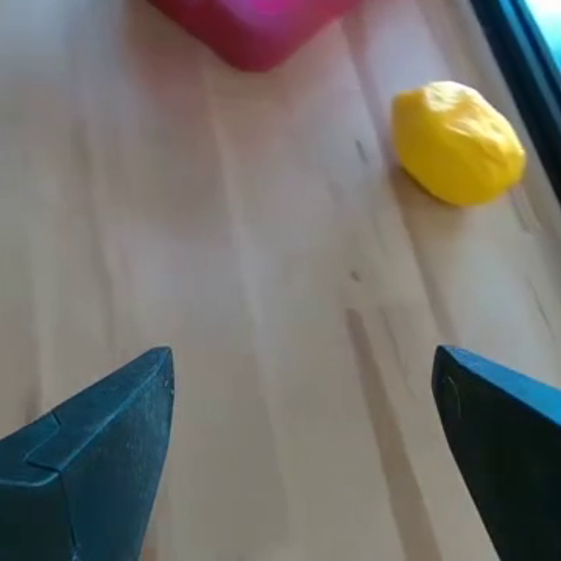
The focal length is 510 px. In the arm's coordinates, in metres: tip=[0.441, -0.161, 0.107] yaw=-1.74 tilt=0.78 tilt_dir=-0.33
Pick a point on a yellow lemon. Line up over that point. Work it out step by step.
Yellow lemon: at (458, 147)
Going straight down, the gripper lands at: (248, 432)
Offset right in the image: about 0.090 m
Offset up in the image: about 0.122 m
Image right, in the arm's axes = (cos(yaw), sin(yaw)) = (cos(-1.74), sin(-1.74)) = (-0.168, -0.986)
Image up, in the arm's axes = (-sin(yaw), cos(yaw)) = (0.986, -0.168)
Move = offset right * image right + offset up * image up = 0.090 * (-0.168, -0.986) + 0.122 * (0.986, -0.168) = (0.105, -0.109) m
Goal = tip + move = (0.441, -0.161) + (0.105, -0.109) = (0.546, -0.270) m
Length of the move = sqrt(0.105^2 + (-0.109)^2) = 0.151 m
Already lined up (within 0.02 m)? 0.151 >= 0.02, so no
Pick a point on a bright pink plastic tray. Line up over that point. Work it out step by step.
Bright pink plastic tray: at (253, 30)
Going straight down, the gripper lands at: (248, 432)
Offset right in the image: about -0.006 m
Offset up in the image: about 0.183 m
Image right, in the arm's axes = (cos(yaw), sin(yaw)) = (cos(-1.74), sin(-1.74)) = (-0.168, -0.986)
Image up, in the arm's axes = (-sin(yaw), cos(yaw)) = (0.986, -0.168)
Move = offset right * image right + offset up * image up = -0.006 * (-0.168, -0.986) + 0.183 * (0.986, -0.168) = (0.181, -0.025) m
Goal = tip + move = (0.441, -0.161) + (0.181, -0.025) = (0.622, -0.186) m
Length of the move = sqrt(0.181^2 + (-0.025)^2) = 0.183 m
Already lined up (within 0.02 m)? 0.183 >= 0.02, so no
